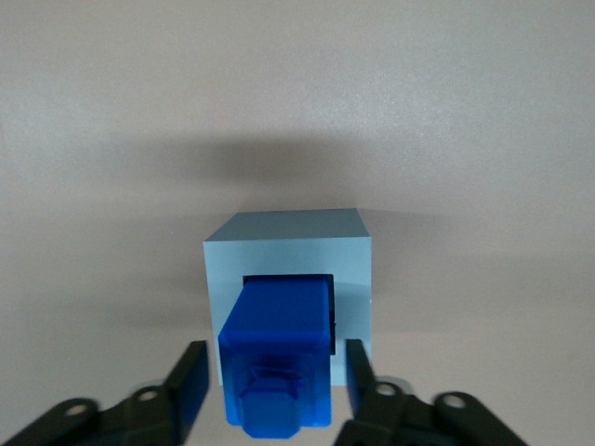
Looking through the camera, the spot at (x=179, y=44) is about 9.6 in away.
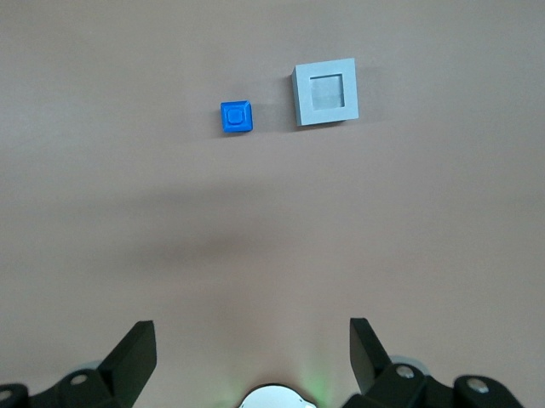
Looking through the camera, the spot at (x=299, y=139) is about 23.3 in away.
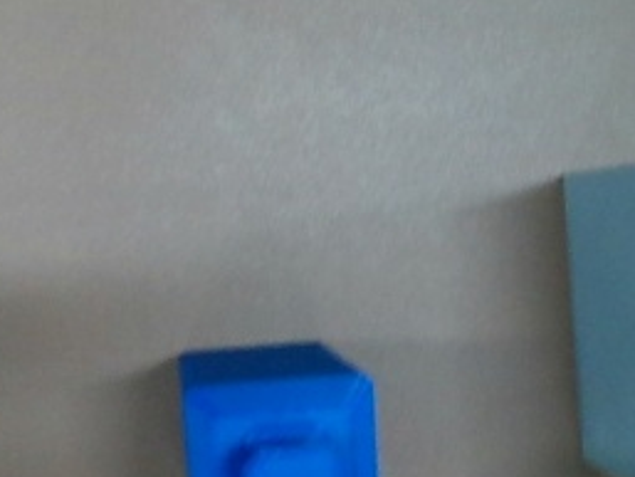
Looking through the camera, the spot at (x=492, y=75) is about 11.8 in away.
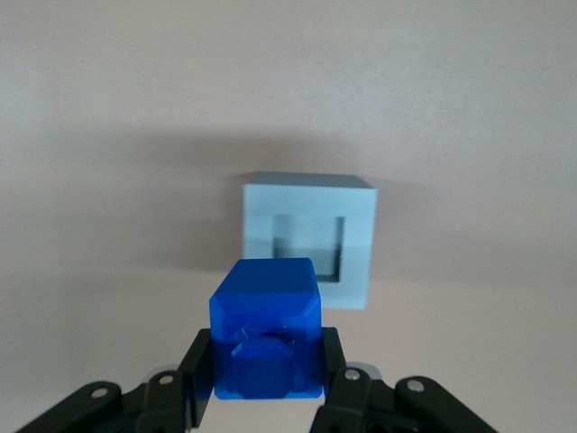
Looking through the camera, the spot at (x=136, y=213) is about 12.5 in away.
